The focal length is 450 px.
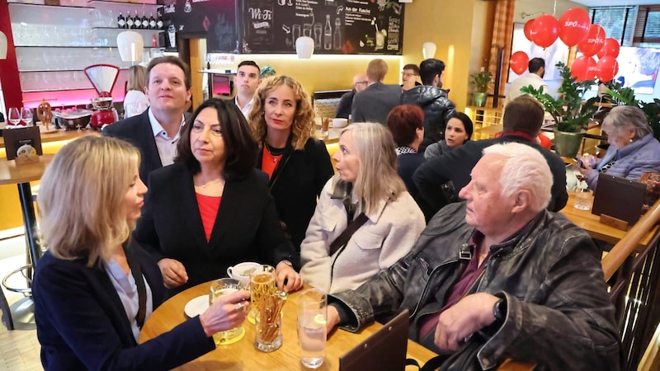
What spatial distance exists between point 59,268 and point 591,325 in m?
1.39

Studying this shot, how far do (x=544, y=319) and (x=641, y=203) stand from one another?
1.78 metres

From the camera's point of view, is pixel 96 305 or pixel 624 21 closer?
pixel 96 305

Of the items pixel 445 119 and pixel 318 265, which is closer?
pixel 318 265

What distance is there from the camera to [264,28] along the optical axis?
20.3 ft

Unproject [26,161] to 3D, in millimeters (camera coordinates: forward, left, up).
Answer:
(3088, 2060, 165)

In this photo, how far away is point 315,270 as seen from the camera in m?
1.99

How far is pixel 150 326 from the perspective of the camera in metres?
1.48

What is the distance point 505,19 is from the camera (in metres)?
7.92

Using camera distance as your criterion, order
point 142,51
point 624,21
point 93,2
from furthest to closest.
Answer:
point 624,21
point 93,2
point 142,51

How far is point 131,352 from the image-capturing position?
122 centimetres

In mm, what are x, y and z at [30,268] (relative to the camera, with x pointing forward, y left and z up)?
(3502, 2311, -639)

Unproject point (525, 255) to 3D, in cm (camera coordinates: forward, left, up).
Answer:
(136, -58, -21)

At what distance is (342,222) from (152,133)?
1.16m

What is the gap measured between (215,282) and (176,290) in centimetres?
58

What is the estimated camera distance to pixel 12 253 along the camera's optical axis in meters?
4.12

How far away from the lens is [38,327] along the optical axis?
4.03 ft

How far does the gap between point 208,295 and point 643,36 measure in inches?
491

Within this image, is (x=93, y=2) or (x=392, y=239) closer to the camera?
(x=392, y=239)

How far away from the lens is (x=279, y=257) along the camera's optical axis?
194 cm

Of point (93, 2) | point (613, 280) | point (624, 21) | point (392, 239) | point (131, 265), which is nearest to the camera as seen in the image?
point (131, 265)

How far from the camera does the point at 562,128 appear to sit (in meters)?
4.71

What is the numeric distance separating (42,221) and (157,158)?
121 centimetres
